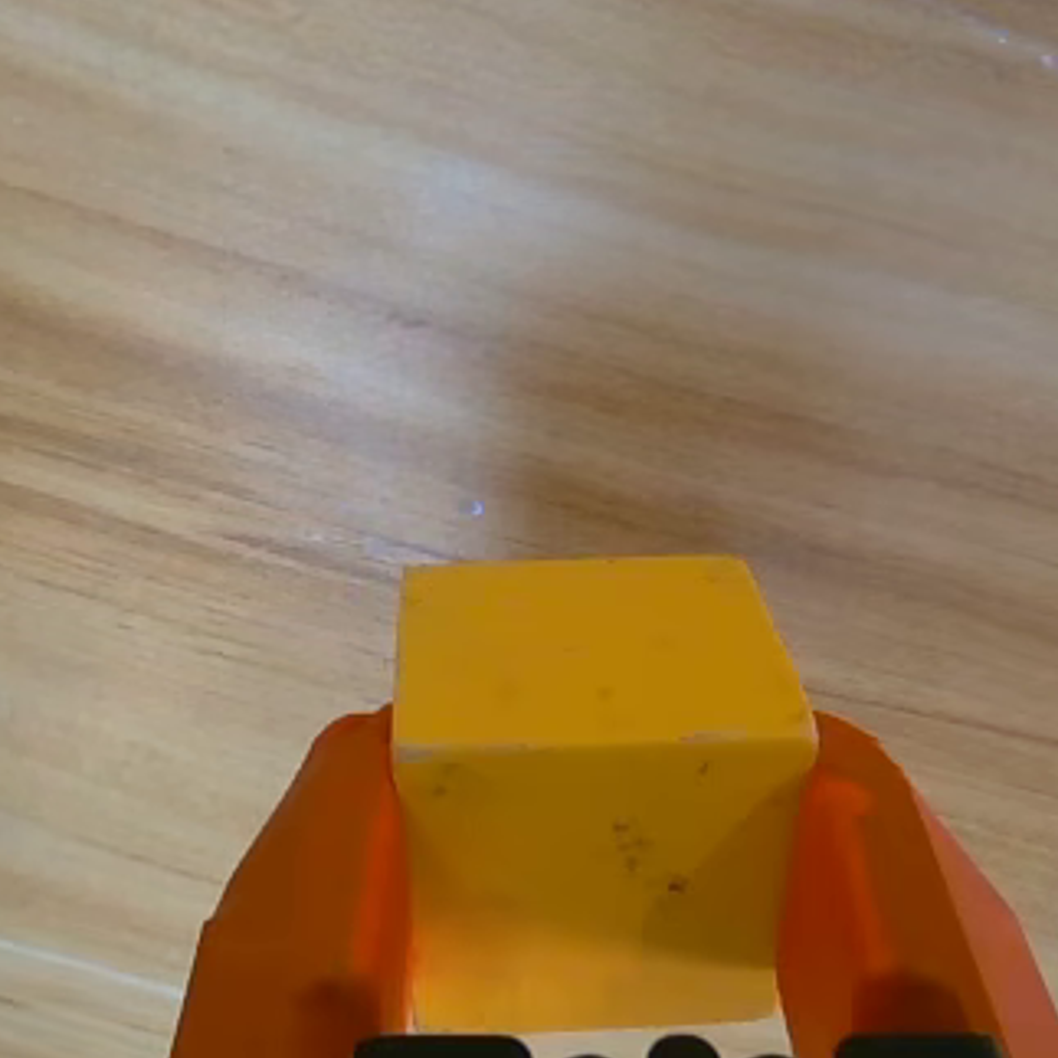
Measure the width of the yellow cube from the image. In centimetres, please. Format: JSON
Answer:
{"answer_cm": 3.9}
